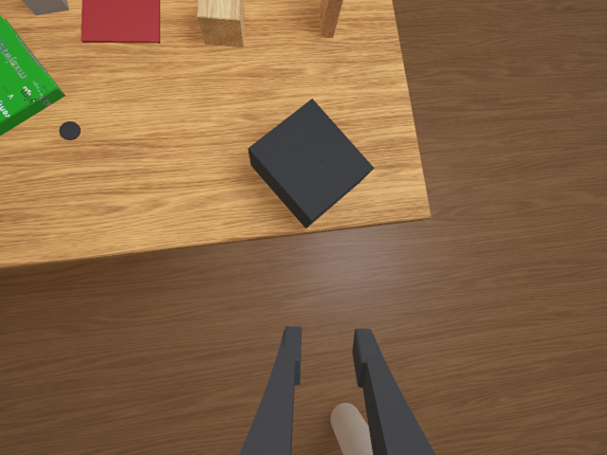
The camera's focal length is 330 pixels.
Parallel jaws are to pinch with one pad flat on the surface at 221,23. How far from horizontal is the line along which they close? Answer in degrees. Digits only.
1
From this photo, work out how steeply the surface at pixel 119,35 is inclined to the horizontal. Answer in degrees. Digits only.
0
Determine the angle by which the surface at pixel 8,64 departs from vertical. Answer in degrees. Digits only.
90
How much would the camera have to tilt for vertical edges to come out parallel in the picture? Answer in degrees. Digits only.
80
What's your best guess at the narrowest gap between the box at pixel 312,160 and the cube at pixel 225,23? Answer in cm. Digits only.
13.7
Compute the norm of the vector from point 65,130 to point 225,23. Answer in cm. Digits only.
24.3
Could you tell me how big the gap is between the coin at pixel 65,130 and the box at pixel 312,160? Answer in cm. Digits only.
21.9
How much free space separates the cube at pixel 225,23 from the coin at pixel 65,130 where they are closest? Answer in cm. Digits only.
19.7
